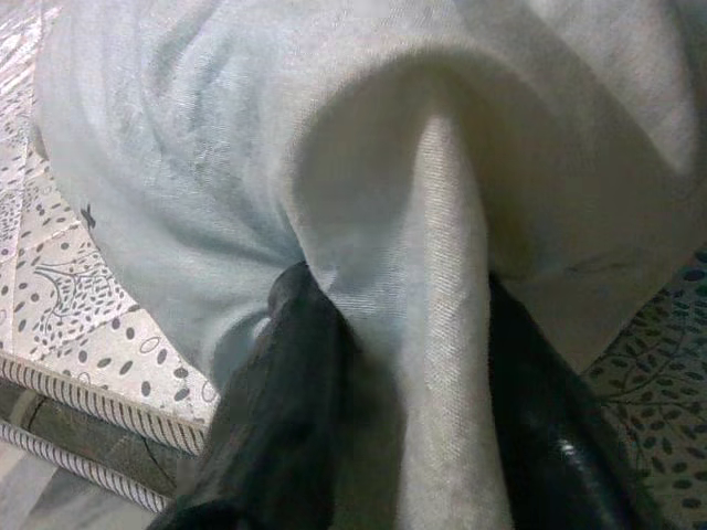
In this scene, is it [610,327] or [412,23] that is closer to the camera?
[412,23]

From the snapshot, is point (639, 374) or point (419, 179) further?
point (639, 374)

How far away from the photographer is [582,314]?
9.8 cm

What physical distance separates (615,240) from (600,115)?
26 mm

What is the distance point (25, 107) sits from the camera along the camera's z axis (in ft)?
1.64

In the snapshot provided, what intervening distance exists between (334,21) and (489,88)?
0.02 m

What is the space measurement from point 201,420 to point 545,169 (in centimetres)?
19.9

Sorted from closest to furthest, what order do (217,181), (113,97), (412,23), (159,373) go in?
(412,23) → (217,181) → (113,97) → (159,373)

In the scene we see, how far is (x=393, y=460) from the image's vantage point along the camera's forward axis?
66 mm

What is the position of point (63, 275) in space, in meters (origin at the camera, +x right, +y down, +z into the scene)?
(-0.197, 0.012, 0.304)

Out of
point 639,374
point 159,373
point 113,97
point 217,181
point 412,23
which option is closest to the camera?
point 412,23

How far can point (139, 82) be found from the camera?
0.332 ft

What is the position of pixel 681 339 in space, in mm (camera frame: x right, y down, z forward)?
(111, 28, 154)

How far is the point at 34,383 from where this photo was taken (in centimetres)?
25.4

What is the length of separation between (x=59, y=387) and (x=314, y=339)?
24.8cm

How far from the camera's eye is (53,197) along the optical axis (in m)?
0.37

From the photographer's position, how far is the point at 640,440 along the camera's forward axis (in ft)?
0.47

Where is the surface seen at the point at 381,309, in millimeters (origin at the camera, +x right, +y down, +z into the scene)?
(4, 8, 70)

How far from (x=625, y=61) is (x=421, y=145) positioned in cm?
4.1

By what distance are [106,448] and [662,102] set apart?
0.27 m

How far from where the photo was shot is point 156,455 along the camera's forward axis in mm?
216

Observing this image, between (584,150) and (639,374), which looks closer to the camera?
(584,150)

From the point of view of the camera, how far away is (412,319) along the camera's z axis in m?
0.07
